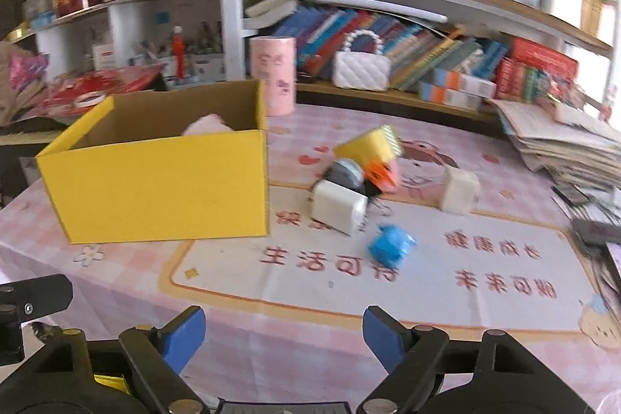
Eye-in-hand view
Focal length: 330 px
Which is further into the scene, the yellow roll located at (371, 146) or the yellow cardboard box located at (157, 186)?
the yellow roll

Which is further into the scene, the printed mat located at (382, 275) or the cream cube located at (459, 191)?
the cream cube

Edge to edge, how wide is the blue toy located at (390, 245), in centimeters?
around 3.5 cm

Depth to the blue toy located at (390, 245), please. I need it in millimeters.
around 305 mm

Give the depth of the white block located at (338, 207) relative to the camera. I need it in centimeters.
around 33.8 cm

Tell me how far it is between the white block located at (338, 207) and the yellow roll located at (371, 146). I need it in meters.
around 0.105 m

